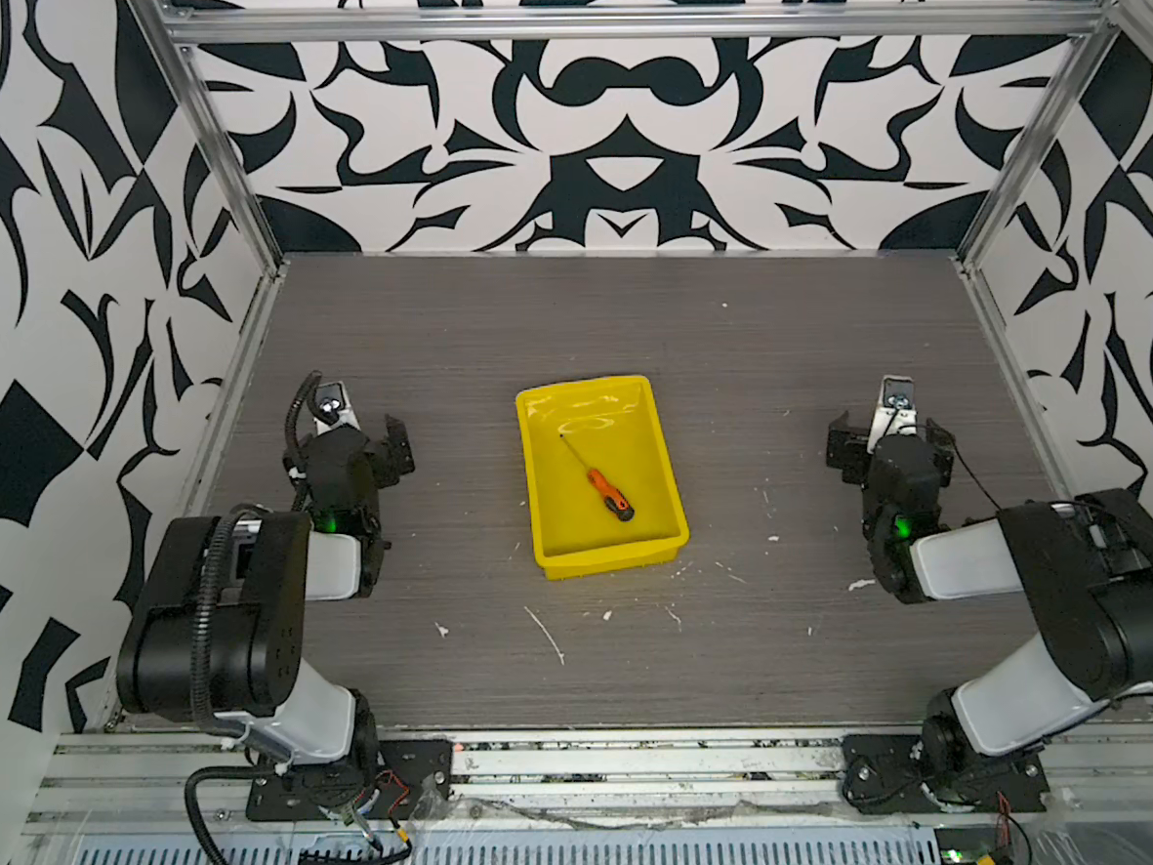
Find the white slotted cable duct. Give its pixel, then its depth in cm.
(844, 854), 71.6 cm
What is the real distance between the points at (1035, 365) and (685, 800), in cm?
80.4
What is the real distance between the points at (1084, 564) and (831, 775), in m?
0.415
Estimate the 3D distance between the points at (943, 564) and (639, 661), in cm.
35.1
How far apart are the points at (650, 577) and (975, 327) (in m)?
0.668
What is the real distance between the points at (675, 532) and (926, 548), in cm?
27.6
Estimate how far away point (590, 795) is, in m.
0.745
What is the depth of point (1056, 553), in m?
0.500
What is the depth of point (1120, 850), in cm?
71.3
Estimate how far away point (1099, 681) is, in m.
0.464
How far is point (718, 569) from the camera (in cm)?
90.3
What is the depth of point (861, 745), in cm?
76.9
